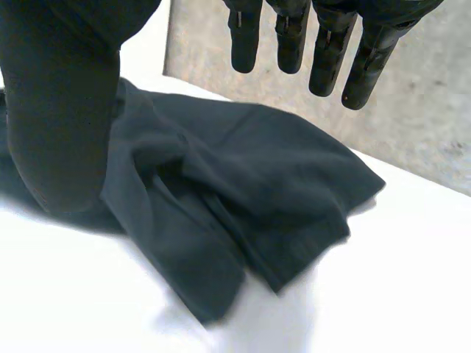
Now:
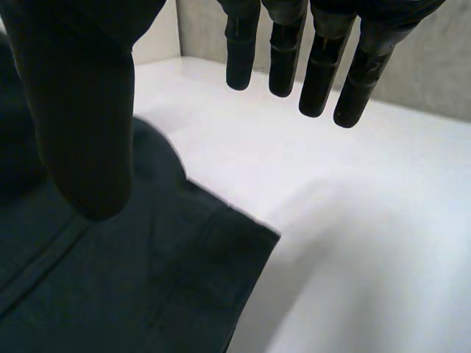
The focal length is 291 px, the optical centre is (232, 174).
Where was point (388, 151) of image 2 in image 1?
[377, 197]
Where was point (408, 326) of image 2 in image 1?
out of view
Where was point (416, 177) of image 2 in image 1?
[409, 225]
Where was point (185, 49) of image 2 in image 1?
[169, 71]
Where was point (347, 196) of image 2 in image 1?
[353, 236]
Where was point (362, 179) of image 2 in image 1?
[362, 220]
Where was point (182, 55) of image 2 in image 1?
[165, 75]
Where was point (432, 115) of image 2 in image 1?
[403, 170]
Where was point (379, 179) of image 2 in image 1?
[377, 222]
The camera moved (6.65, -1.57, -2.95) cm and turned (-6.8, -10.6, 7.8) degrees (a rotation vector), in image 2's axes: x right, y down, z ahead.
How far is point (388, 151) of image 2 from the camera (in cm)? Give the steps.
Same point in image 1: (377, 197)
Lens distortion: small
Corrected for the turn = (377, 197) rotated by (6.8, 10.6, -7.8) degrees = (452, 137)
Parallax in x = 452 − 388 = 64 px
Pixels from centre = 452 − 232 = 220 px
Depth = (focal length × move right − pixels from centre × move ahead) / parallax = (291 × 6.65 − 220 × (-2.95)) / 64 = (1935.15 − (-649)) / 64 = 2584.15 / 64 = 40.4 cm
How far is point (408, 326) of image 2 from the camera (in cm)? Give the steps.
Same point in image 1: out of view, so can't triangulate
Estimated depth ≈ 19.7 cm
